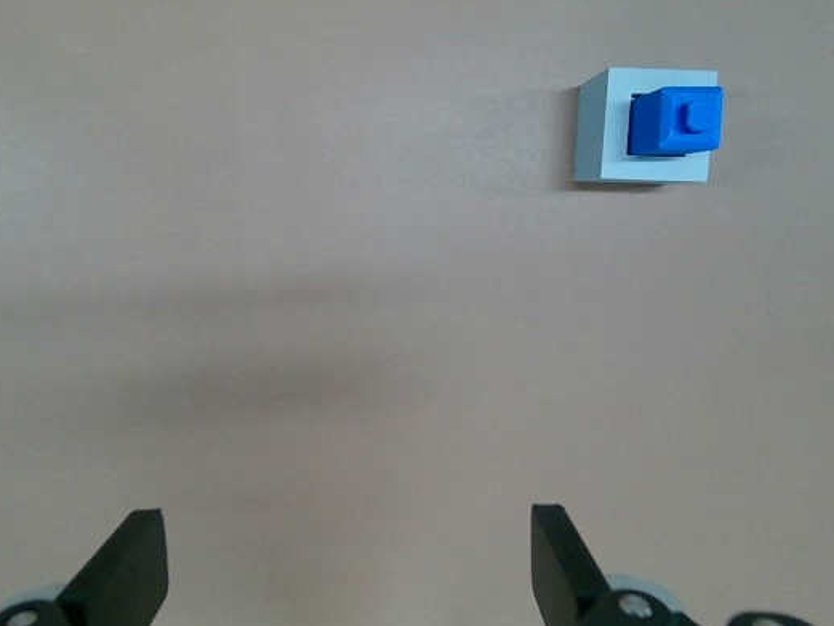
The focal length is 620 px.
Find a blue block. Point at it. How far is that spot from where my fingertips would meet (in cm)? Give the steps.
Where the fingertips would meet: at (354, 502), depth ≈ 15.5 cm
Blue block: at (676, 120), depth ≈ 45.9 cm
Forward = object depth − fingertip depth = 45.9 − 15.5 = 30.4 cm
Right of the fingertips ≈ 22.2 cm
Down from the fingertips ≈ -18.1 cm
Distance = √(forward² + right² + down²) = √(30.4² + 22.2² + (-18.1)²) = 41.8 cm
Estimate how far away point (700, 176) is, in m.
0.518
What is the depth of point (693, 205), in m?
0.598
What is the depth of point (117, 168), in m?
0.590
